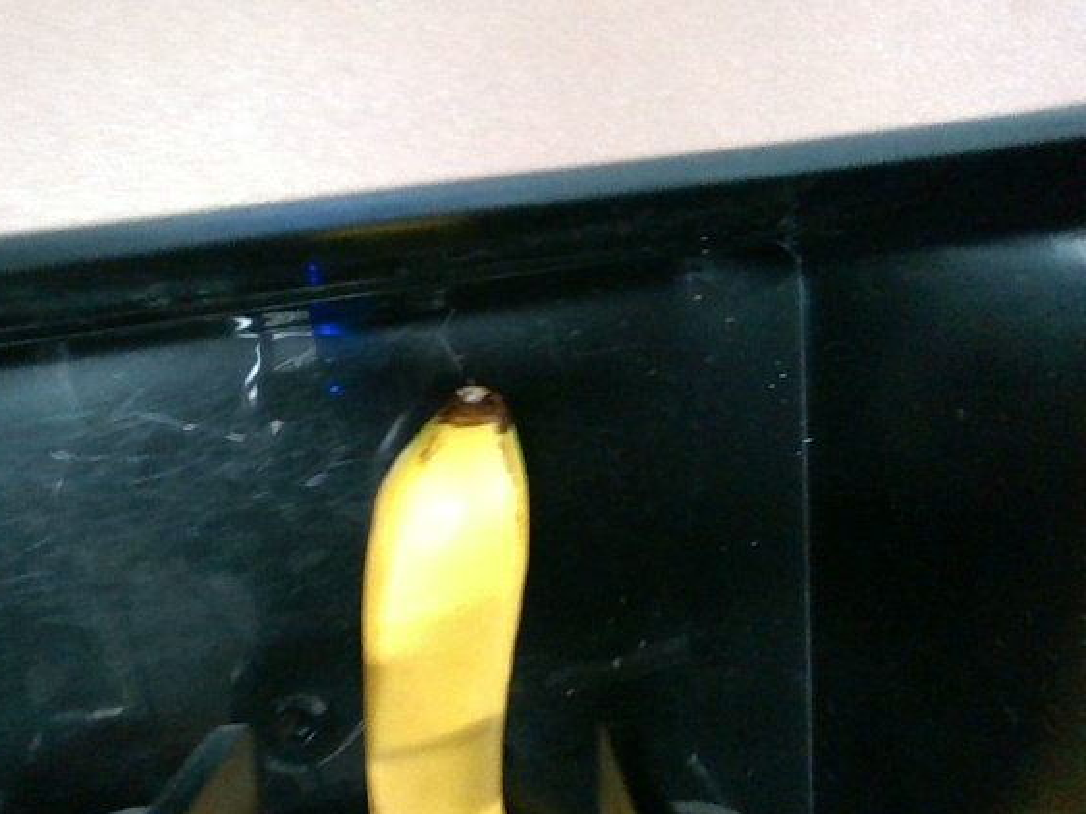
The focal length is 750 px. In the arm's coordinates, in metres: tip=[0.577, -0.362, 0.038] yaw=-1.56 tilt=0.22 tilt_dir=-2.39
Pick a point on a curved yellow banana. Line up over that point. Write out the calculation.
Curved yellow banana: pixel (450, 531)
Going straight down, the gripper lands at: (423, 728)
Offset right in the image ≈ 0.008 m
Offset up in the image ≈ 0.047 m
Image right, in the arm's axes = (cos(yaw), sin(yaw)) = (cos(-1.56), sin(-1.56)) = (0.011, -1.000)
Image up, in the arm's axes = (-sin(yaw), cos(yaw)) = (1.000, 0.011)
Move = offset right × image right + offset up × image up = 0.008 × (0.011, -1.000) + 0.047 × (1.000, 0.011) = (0.047, -0.007) m
New position = tip + move = (0.577, -0.362) + (0.047, -0.007) = (0.624, -0.369) m
Distance to move = √(0.047² + (-0.007)²) = 0.048 m
Lined up to begin with (within 0.02 m)? 0.048 ≥ 0.02, so no
